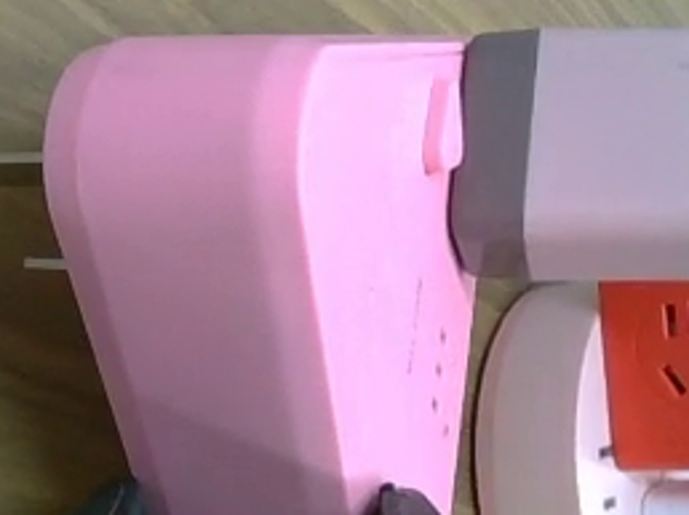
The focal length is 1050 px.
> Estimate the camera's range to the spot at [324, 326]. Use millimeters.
Somewhere near 117 millimeters.
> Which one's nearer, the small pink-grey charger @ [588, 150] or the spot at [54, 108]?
The spot at [54, 108], it seems.
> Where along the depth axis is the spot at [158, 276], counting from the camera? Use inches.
Somewhere near 4.4 inches.
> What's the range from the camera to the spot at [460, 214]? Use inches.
Somewhere near 7.1 inches.
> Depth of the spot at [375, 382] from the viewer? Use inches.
I'd say 5.5 inches.
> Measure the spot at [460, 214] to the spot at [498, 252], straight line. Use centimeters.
1.0 centimeters
